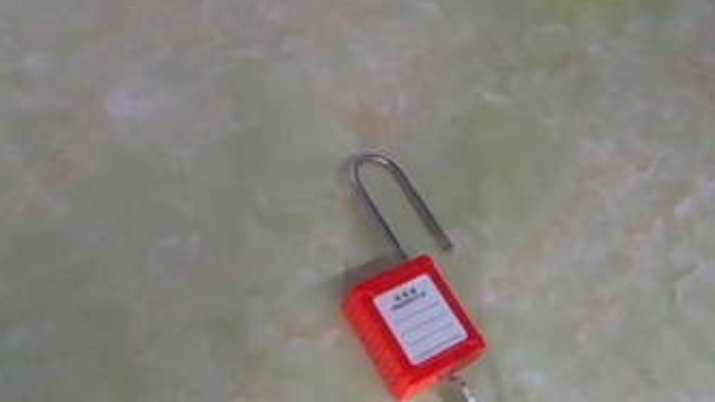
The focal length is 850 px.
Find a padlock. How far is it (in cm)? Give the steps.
Pixel: (415, 332)
Edges: (362, 339), (460, 306)
Size in pixels = √((460 - 362)² + (339 - 306)²) = 103 px
Real size ≈ 4.1 cm
Distance = focal length · real size / size in pixels = 850 · 4.1 / 103 = 33.8 cm
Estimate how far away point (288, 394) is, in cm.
32.3
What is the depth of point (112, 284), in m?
0.33
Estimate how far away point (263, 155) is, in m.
0.38
